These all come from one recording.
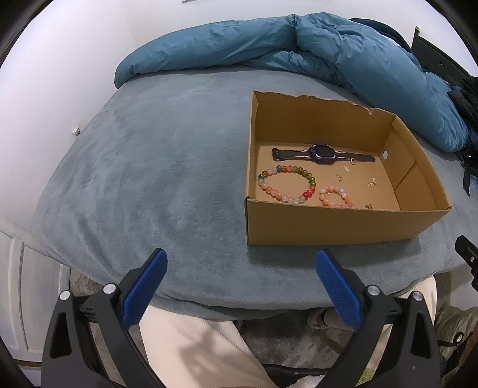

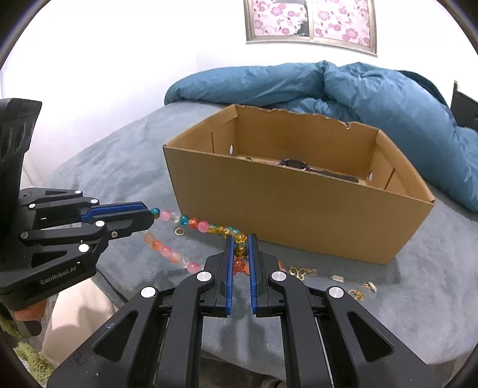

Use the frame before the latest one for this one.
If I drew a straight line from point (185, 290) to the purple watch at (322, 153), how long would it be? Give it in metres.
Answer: approx 0.334 m
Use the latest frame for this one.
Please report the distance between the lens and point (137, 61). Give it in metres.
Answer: The camera is 1.120 m from point (137, 61).
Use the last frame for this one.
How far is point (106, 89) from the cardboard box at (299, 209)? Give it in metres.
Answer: Somewhere around 1.689 m.
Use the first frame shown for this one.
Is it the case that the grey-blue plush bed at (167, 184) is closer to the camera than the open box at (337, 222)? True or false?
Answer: False
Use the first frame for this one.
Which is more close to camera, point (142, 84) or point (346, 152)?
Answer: Should be point (346, 152).
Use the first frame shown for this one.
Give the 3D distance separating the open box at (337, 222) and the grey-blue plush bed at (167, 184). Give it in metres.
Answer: approx 0.270 m
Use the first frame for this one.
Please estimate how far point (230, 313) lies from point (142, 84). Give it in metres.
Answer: Roughly 0.857 m.
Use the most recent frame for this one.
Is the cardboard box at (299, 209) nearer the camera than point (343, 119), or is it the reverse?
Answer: The cardboard box at (299, 209), I think.
